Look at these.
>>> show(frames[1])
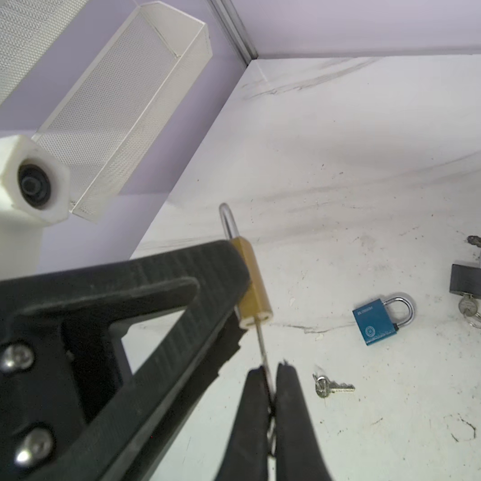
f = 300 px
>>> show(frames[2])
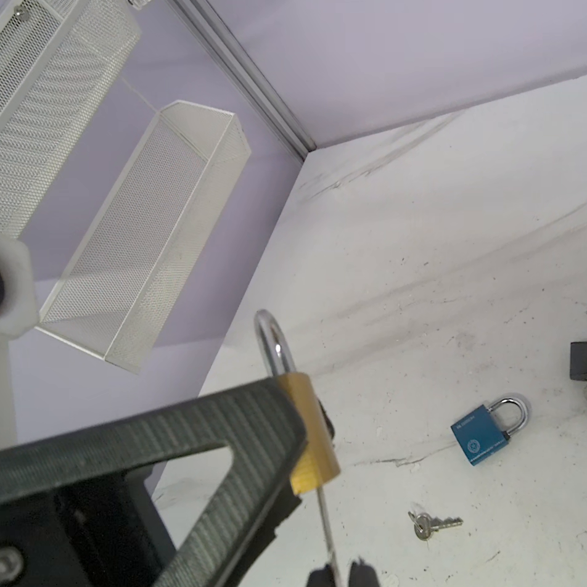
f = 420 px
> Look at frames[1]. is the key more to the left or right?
right
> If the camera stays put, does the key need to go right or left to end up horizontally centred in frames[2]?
left
